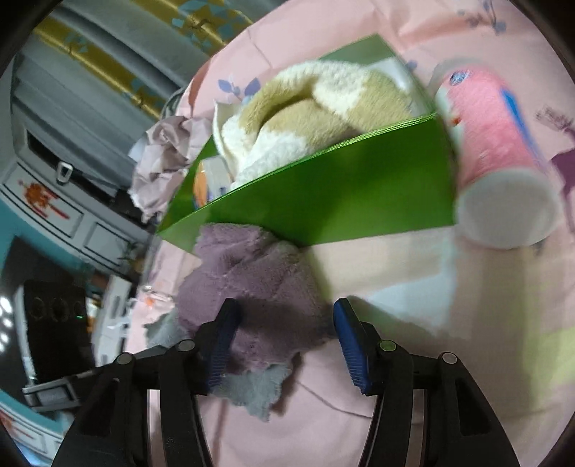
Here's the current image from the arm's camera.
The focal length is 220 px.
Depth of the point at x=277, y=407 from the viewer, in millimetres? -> around 111 mm
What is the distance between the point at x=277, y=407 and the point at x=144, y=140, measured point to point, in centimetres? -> around 121.3 cm
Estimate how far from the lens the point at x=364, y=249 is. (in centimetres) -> around 12.9 cm
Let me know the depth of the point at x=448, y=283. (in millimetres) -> around 87 mm
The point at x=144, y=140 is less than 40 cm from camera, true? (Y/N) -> N
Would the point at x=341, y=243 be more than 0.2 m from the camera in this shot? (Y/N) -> N
